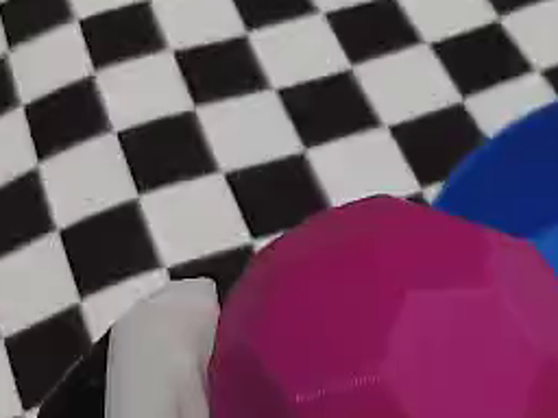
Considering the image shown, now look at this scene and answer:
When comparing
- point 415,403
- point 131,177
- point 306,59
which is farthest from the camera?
point 306,59

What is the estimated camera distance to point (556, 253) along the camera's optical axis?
25.0 cm

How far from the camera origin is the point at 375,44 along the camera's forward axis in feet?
0.96

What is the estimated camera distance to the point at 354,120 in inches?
10.99

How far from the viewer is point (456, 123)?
277 millimetres

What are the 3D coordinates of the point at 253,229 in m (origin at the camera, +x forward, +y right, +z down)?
(0.261, -0.005, 0.005)

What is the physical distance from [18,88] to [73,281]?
0.203 ft

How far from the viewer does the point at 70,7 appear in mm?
305

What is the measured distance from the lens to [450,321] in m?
0.10

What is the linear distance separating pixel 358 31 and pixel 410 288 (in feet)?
0.66

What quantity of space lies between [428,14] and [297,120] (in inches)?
1.88

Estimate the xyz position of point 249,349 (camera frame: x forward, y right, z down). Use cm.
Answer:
(10.9, -0.3, 1.3)

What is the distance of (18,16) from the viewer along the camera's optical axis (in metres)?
0.31

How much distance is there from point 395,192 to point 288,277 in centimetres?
15.8

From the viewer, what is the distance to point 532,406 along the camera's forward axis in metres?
0.10

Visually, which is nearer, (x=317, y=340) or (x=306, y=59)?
(x=317, y=340)

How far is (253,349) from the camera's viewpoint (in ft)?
0.35

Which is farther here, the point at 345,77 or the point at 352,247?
the point at 345,77

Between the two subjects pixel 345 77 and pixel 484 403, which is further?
pixel 345 77

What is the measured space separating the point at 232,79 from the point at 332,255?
0.18 meters

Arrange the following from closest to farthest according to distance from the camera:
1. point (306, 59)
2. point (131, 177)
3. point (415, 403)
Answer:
point (415, 403) → point (131, 177) → point (306, 59)

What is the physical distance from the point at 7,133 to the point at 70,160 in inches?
0.85

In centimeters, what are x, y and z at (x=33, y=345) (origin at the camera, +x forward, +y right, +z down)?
(25.0, -5.4, 3.0)
